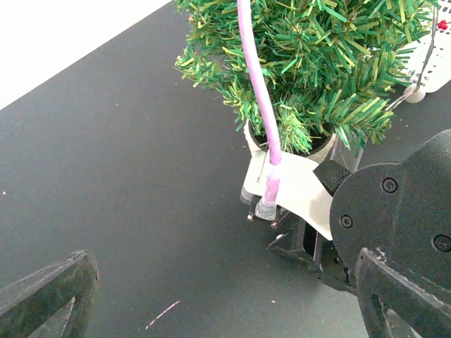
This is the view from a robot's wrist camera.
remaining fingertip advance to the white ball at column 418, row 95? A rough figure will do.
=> Approx. 338 mm.
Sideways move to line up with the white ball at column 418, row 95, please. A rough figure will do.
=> About 274 mm right.
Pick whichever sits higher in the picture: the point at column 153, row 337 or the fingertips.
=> In the picture, the fingertips appear higher than the point at column 153, row 337.
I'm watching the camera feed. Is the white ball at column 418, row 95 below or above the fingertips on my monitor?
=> In the image, the white ball at column 418, row 95 is above the fingertips.
